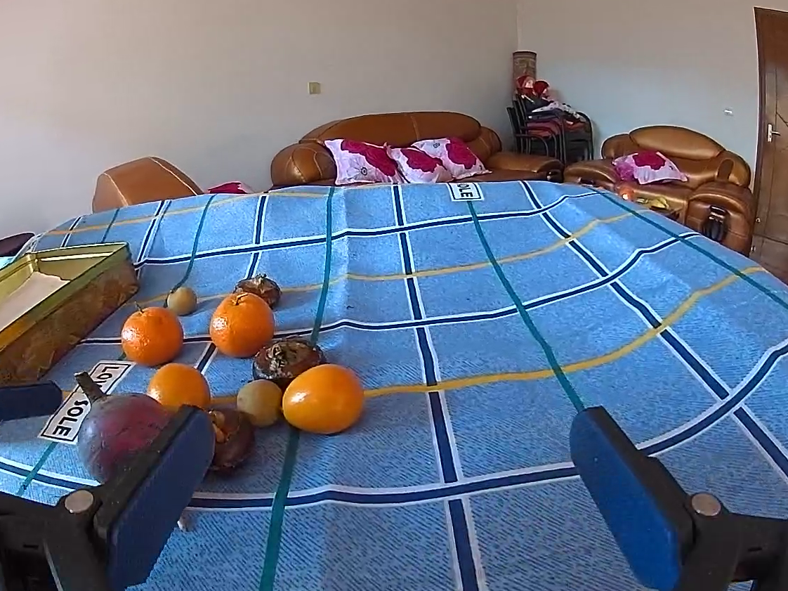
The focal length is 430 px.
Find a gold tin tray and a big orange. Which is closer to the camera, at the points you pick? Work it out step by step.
Gold tin tray: at (98, 275), depth ≈ 34.2 cm
Big orange: at (324, 398), depth ≈ 20.4 cm
Comparison: 20.4 < 34.2
Closer: big orange
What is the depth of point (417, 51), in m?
3.274
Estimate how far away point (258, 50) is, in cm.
247.9
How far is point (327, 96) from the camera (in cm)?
289.8
